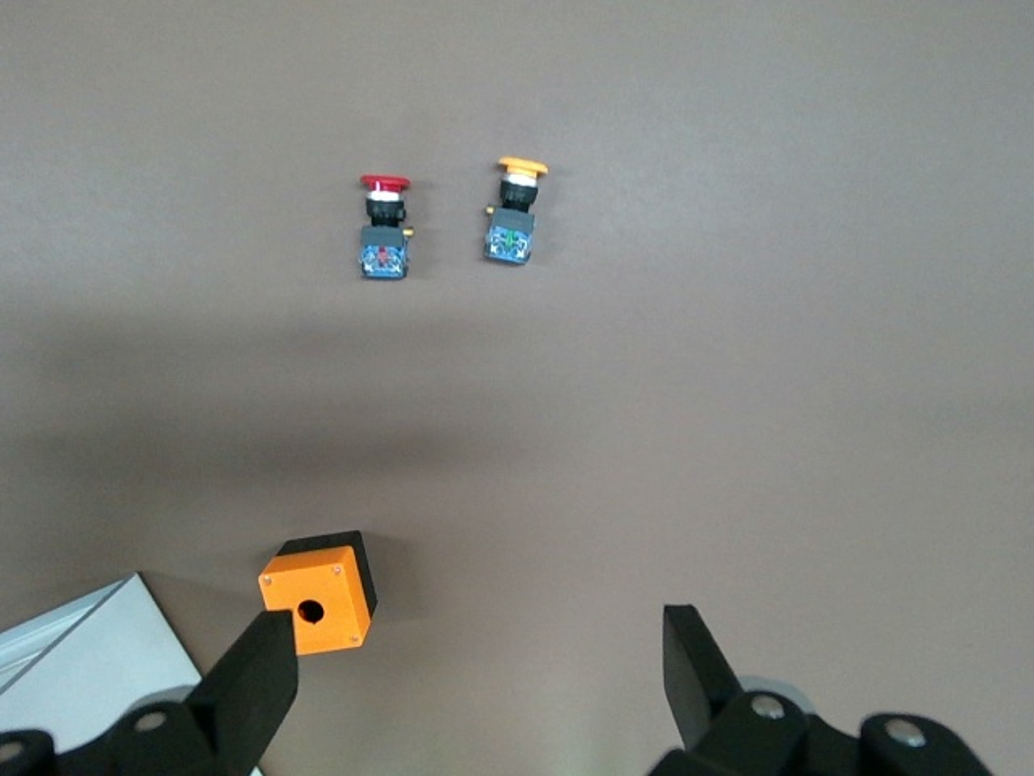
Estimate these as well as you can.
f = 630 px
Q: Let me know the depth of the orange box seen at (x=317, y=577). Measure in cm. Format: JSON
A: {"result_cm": 51.1}
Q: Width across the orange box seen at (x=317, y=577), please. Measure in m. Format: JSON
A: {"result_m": 0.091}
